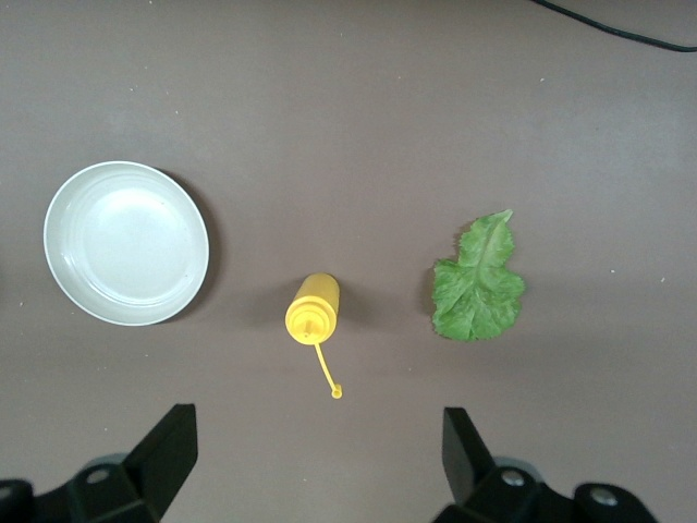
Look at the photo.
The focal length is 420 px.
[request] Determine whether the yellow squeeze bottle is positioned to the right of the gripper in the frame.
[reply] nope
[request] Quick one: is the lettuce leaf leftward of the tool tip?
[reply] nope
